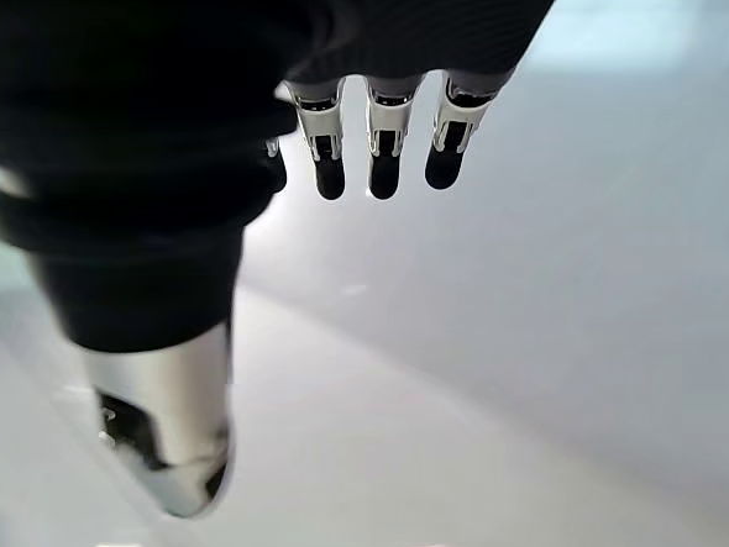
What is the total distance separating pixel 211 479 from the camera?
5.54 inches

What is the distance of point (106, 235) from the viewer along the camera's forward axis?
5.5 cm

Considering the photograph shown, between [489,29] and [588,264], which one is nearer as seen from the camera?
[489,29]

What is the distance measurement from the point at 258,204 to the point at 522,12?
2.58 inches

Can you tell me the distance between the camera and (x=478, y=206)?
67.1 centimetres

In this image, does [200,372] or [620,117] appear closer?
[200,372]

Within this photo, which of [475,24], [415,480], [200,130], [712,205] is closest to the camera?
[200,130]

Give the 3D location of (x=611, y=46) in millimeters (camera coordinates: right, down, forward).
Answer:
(350, -323, 575)

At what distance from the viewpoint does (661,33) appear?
54.8cm

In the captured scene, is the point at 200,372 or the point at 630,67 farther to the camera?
the point at 630,67

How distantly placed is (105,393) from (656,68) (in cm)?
72.7

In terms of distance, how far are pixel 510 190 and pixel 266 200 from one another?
2.090 feet

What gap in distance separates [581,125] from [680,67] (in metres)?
0.131

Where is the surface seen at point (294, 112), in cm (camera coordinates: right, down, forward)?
(-1.3, -3.0, 7.3)

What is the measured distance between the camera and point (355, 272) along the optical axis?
79.5 centimetres

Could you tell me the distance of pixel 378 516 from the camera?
0.624 meters

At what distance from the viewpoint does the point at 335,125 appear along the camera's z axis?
16.9 centimetres

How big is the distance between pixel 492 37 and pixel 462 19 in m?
0.010

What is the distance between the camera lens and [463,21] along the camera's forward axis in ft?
0.260

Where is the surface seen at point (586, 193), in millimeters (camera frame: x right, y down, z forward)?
(332, -121, 604)

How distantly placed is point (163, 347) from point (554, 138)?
26.41 inches

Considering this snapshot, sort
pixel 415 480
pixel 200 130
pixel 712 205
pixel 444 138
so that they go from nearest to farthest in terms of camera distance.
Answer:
pixel 200 130, pixel 444 138, pixel 712 205, pixel 415 480

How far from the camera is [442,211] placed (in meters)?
0.700
